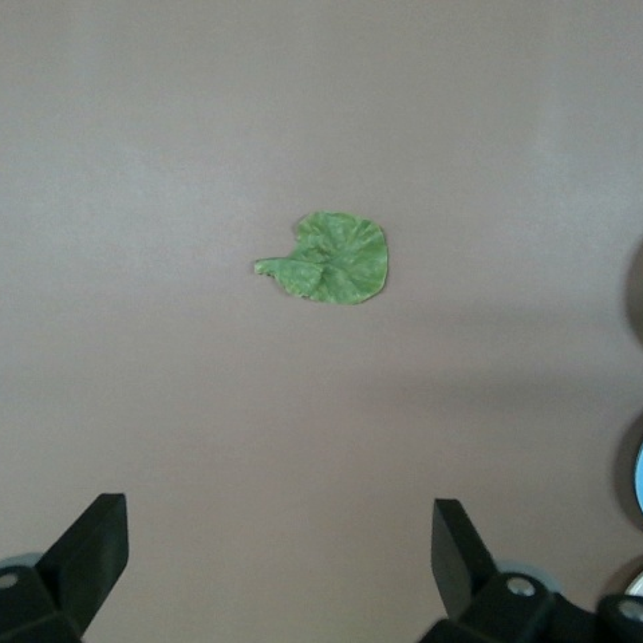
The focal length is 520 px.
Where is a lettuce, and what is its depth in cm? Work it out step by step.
Position in the image: (334, 259)
Edge pixels: (318, 302), (327, 212)
Size in pixels = sqrt((327 - 318)**2 + (302 - 212)**2) = 90 px
True size ~ 10.1 cm
Depth = focal length * true size / size in pixels = 520 * 10.1 / 90 = 58.4 cm
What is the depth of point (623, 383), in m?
0.61
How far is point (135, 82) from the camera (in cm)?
57.5
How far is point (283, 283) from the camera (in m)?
0.59
